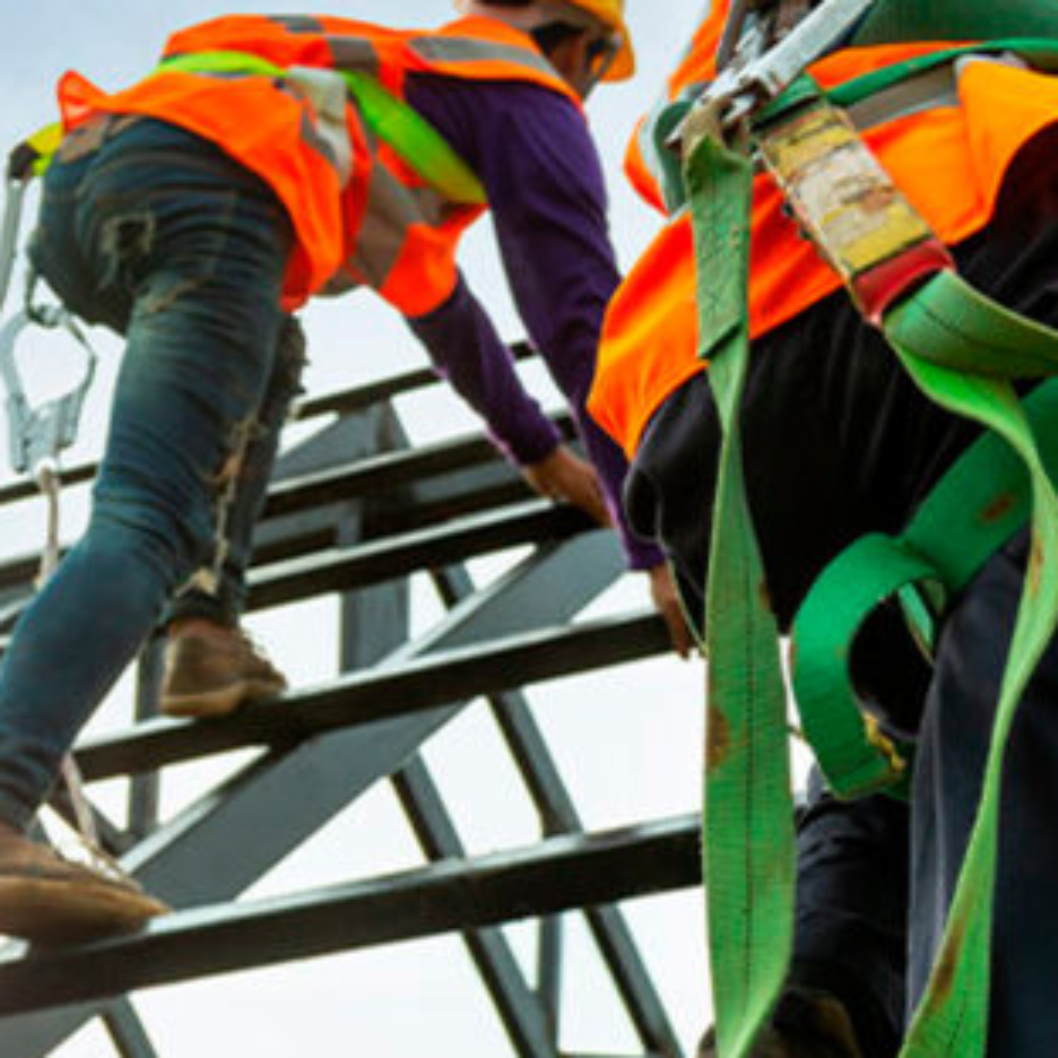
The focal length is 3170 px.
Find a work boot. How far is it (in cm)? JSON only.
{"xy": [11, 890], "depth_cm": 329.0}
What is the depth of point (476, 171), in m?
4.27
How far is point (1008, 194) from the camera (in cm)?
240.3
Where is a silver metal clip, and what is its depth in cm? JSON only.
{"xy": [788, 52], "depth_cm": 248.8}
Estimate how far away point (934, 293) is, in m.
2.25
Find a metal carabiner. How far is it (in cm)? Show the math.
Position in the image: (55, 412)
Edge pixels: (35, 279), (38, 466)
Apparent size = sqrt((38 - 35)^2 + (466 - 279)^2) = 187 px
Real size: about 22.9 cm
Depth = focal length * real size / apparent size = 3170 * 22.9 / 187 = 388.2 cm
